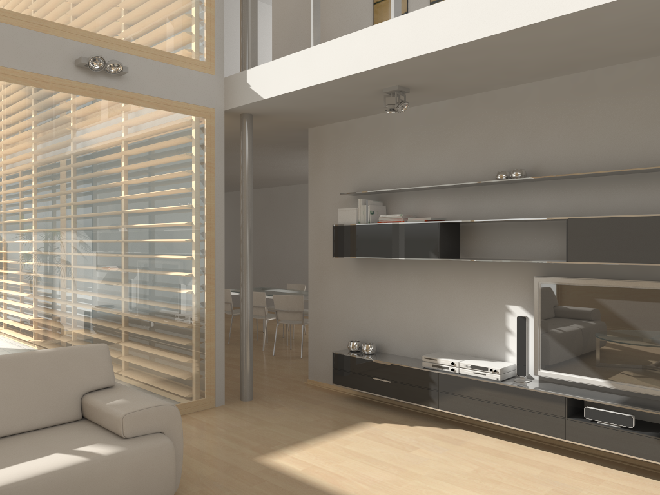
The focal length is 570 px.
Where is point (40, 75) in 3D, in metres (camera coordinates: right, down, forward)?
(-2.08, -1.23, 4.11)

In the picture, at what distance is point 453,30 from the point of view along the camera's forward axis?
3.52m

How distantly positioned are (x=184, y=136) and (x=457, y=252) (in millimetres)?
2538

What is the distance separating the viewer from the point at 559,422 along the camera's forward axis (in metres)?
3.88

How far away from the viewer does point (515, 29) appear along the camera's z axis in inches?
128

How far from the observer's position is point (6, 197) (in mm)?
3952

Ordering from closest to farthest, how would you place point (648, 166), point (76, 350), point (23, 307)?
point (76, 350) < point (648, 166) < point (23, 307)

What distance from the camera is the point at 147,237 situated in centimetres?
470

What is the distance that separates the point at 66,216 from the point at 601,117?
3906mm

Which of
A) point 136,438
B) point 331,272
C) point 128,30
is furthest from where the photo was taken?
point 331,272

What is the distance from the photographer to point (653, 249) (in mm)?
3470

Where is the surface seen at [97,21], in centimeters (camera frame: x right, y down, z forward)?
(-179, -174, 440)

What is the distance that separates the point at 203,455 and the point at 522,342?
96.0 inches

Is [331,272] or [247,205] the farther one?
[331,272]

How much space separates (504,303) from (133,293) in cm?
296

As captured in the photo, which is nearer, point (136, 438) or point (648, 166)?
point (136, 438)

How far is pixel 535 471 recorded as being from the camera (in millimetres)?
3717

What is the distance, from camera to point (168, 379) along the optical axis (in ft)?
15.9

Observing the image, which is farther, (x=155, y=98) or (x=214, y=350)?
(x=214, y=350)

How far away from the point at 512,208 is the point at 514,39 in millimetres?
1422

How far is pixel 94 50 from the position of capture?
4.38 meters

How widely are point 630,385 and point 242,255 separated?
334cm

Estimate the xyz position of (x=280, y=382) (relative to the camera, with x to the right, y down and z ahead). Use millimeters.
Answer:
(-533, 1441, 6099)
